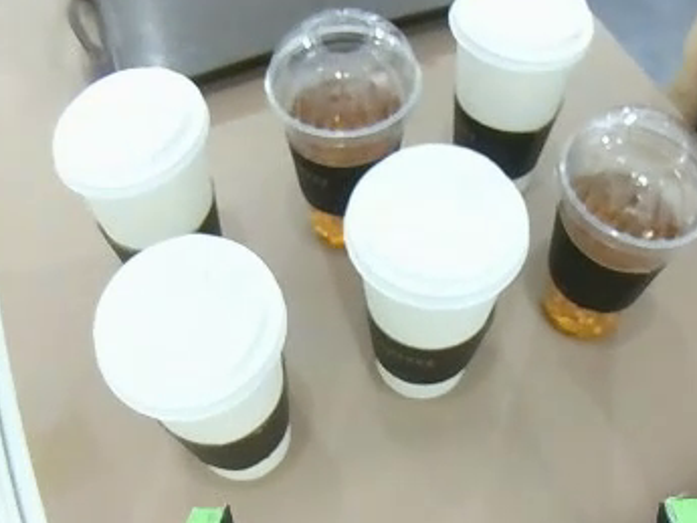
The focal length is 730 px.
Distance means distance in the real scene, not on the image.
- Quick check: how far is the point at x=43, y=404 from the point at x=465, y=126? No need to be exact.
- 351 millimeters
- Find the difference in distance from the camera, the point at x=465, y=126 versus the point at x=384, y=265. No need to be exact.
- 161 millimeters
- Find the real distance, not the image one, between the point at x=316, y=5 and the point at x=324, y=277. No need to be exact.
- 309 millimeters
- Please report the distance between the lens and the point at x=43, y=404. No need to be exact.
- 478 millimeters
